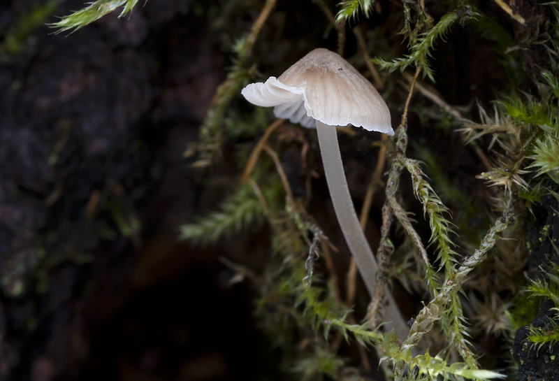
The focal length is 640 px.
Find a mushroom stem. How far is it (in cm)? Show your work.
Location: (352, 223)
Edge pixels: (316, 120), (400, 338)
Size in pixels = √((400 − 316)² + (338 − 120)²) = 234 px
True size ≈ 2.3 cm
Distance from the camera = focal length × true size / size in pixels = 640 × 2.3 / 234 = 6.3 cm
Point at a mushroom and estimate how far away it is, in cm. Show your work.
Location: (325, 111)
Edge pixels: (308, 54), (400, 335)
Size in pixels = √((400 − 308)² + (335 − 54)²) = 296 px
True size ≈ 2.6 cm
Distance from the camera = focal length × true size / size in pixels = 640 × 2.6 / 296 = 5.6 cm
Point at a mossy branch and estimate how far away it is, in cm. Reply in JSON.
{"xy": [422, 48], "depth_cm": 5.9}
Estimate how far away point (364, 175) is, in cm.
7.3
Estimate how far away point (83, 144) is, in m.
0.080
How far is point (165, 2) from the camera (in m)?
0.080
